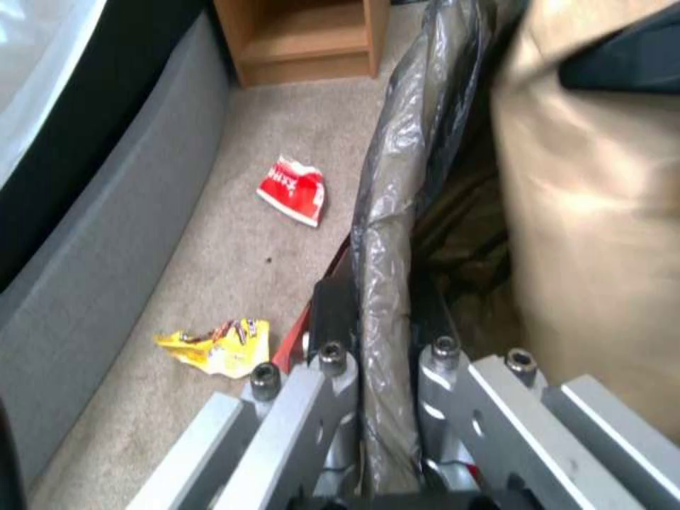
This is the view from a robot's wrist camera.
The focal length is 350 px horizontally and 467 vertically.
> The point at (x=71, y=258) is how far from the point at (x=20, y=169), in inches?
around 4.8 inches
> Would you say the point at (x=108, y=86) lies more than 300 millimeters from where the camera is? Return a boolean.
true
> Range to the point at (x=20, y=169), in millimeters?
around 488 millimeters
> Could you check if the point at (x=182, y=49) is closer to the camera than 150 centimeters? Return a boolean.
true
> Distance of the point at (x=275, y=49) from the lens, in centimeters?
around 105.6 centimeters
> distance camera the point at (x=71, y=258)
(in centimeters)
around 56.5 centimeters
